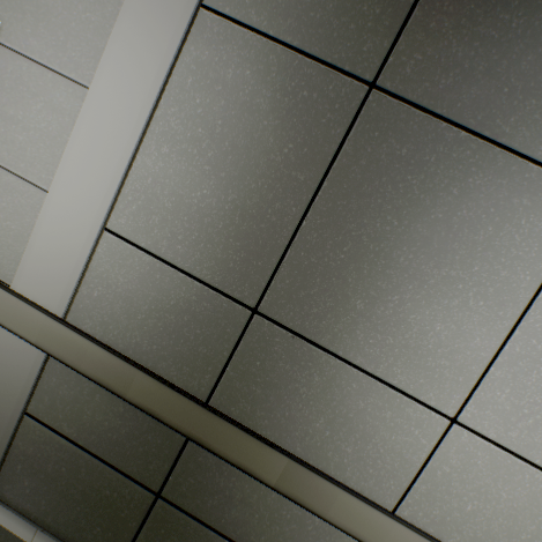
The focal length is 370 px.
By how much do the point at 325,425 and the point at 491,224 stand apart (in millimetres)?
1041

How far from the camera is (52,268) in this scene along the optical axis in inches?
65.8

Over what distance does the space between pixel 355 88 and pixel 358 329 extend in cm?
95

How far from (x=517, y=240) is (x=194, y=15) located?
1539mm

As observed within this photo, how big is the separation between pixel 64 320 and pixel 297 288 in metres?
1.07

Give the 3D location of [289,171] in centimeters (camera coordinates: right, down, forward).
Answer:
(7, -40, 152)

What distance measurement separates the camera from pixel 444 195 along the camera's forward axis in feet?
4.72

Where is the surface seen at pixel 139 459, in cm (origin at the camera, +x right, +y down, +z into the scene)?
(-62, 89, 169)

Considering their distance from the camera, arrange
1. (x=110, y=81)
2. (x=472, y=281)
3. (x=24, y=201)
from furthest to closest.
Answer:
(x=24, y=201)
(x=110, y=81)
(x=472, y=281)

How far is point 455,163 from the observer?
1427mm

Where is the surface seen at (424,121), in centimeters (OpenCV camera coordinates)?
(58, -56, 144)

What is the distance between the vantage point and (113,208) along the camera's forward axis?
164cm

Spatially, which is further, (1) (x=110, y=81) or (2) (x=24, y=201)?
(2) (x=24, y=201)

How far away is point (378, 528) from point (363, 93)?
1.75 metres

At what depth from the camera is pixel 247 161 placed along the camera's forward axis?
1.54 metres

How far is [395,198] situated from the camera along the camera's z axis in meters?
1.47

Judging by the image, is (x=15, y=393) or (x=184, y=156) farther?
(x=15, y=393)

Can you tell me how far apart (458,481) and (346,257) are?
1.03 metres

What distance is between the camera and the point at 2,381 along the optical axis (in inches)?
68.7

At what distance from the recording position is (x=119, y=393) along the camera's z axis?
1627mm

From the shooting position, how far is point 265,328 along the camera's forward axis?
1.57 m

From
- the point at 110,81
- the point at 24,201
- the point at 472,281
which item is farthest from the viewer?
the point at 24,201

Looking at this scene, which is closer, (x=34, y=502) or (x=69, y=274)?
(x=69, y=274)
